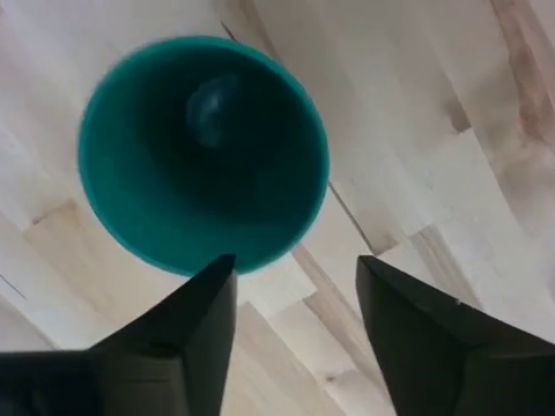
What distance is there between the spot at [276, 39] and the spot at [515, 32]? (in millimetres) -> approx 127 millimetres
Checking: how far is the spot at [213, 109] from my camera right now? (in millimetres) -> It's roughly 207 millimetres from the lens.
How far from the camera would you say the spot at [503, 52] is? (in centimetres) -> 20.4 centimetres from the camera.
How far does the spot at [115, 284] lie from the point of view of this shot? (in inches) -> The camera is 9.7 inches from the spot at [115, 284].
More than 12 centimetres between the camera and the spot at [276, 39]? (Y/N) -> Y
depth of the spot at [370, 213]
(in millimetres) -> About 236 millimetres from the camera.
